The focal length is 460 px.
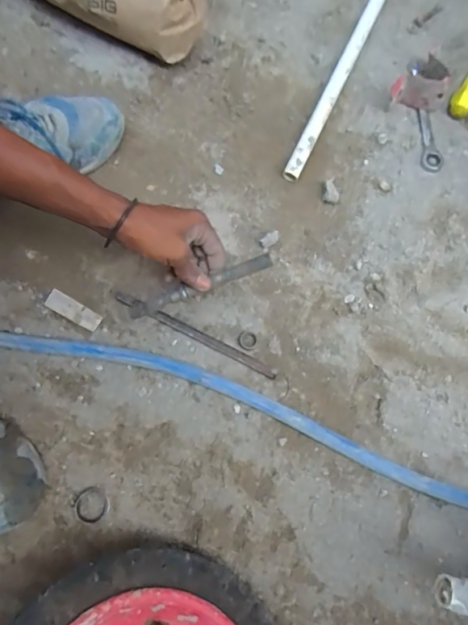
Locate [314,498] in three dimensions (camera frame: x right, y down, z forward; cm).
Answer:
(9.0, 20.7, 51.7)

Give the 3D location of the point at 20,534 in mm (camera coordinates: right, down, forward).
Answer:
(-232, 241, 504)

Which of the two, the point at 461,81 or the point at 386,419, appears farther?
the point at 461,81

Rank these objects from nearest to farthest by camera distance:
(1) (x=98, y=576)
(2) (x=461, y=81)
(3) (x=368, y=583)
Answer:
(1) (x=98, y=576) < (3) (x=368, y=583) < (2) (x=461, y=81)

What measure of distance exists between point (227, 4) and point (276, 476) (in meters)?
0.641

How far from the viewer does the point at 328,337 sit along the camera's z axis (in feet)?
1.834

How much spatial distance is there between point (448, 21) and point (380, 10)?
96mm

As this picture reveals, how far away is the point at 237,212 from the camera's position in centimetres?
59.4

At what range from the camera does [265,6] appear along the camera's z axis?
2.174 feet

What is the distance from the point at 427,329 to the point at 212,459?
29.6 centimetres

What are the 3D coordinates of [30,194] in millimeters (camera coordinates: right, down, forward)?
(-182, -105, 413)

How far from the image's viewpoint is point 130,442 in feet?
1.753

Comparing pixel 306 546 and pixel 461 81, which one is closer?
pixel 306 546

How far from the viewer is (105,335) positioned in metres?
0.561

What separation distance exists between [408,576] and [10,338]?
51.7 centimetres

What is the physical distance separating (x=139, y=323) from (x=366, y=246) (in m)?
0.297

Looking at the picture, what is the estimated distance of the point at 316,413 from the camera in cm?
54.1

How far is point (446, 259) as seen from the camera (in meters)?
0.570

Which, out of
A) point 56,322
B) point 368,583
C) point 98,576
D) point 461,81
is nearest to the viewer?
point 98,576

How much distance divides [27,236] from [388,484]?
1.737 feet

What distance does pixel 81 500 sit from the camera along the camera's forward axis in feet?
1.705

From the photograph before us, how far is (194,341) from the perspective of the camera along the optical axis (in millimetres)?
555
